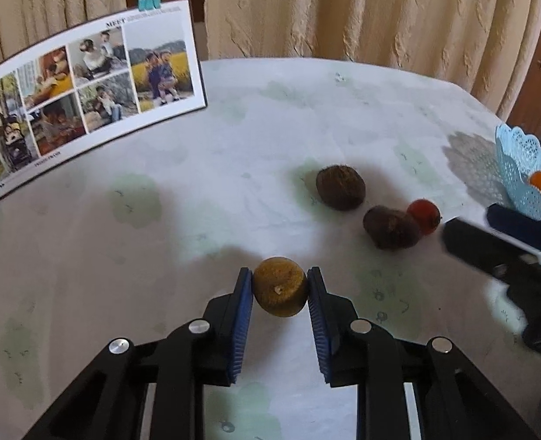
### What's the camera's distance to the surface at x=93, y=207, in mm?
About 193 millimetres.

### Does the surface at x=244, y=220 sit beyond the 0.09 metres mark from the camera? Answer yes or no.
Yes.

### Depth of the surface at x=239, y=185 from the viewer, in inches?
About 8.5 inches.

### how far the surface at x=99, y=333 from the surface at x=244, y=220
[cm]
About 12.8 centimetres.

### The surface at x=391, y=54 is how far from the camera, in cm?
About 56.0 centimetres.

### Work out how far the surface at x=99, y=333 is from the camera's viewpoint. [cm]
About 13.0 centimetres.

